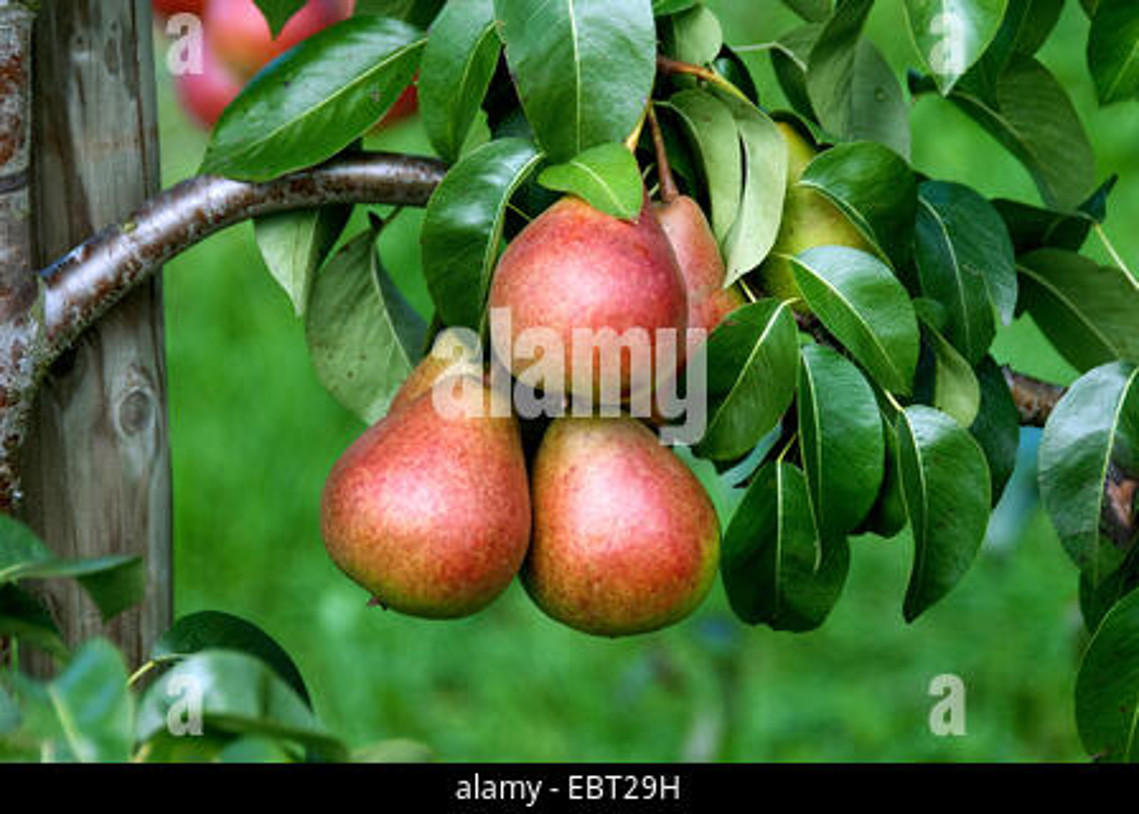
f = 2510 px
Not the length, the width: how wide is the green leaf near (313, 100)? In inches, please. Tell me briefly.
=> It's about 1.5 inches across.
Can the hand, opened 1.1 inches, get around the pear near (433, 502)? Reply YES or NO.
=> NO
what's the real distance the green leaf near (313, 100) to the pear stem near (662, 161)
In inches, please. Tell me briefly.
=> About 4.9 inches.
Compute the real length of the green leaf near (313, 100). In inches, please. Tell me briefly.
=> It comes to about 3.5 inches.
